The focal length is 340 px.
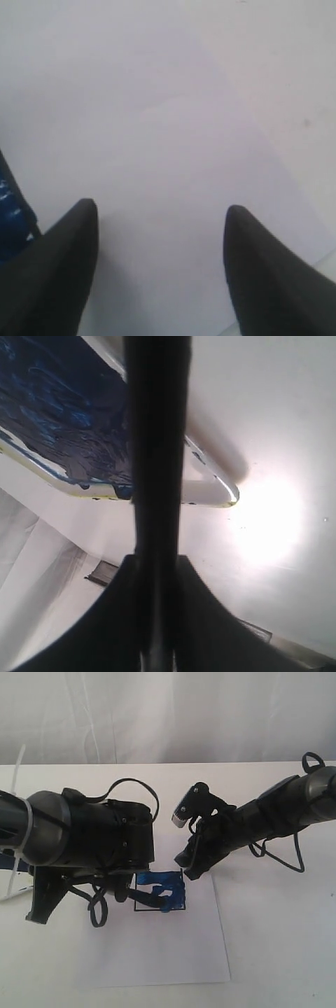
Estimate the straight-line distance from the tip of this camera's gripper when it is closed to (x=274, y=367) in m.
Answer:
0.09

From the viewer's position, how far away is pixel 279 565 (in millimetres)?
350

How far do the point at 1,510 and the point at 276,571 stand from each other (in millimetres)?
598

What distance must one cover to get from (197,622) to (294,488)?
6.14 inches

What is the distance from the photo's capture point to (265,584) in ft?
1.41

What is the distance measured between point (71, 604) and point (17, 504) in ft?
1.61

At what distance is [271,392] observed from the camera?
0.15 m

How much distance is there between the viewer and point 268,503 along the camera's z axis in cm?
24.1

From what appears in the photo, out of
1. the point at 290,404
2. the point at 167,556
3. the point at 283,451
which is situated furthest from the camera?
the point at 283,451

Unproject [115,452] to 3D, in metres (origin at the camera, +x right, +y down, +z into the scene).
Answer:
(-0.041, -0.040, 0.264)

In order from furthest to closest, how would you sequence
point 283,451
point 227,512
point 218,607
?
point 227,512 > point 283,451 > point 218,607

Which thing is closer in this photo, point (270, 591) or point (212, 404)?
point (212, 404)

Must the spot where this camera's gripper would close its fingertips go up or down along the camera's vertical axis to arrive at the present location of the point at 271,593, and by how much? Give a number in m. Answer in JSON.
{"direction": "down", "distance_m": 0.089}

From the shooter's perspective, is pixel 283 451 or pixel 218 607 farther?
pixel 283 451

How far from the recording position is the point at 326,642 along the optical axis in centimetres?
57.7

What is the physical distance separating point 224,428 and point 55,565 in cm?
90.2

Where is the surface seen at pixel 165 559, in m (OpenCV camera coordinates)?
(-0.001, 0.016, 0.103)

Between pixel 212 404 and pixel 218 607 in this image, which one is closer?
pixel 218 607

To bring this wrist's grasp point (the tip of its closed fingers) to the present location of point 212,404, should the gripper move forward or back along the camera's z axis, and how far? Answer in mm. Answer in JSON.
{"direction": "forward", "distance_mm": 49}

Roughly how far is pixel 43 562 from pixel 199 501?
0.78 meters

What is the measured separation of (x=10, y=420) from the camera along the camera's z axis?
29.6 centimetres

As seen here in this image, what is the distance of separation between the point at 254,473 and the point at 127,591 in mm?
148

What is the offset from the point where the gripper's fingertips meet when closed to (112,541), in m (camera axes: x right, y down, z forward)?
(-0.100, 0.043, 0.521)

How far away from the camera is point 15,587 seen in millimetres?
861

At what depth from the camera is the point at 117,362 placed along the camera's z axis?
0.15 meters

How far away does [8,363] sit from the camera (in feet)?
0.69

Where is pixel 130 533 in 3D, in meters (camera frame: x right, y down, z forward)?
(-0.056, 0.044, 0.516)
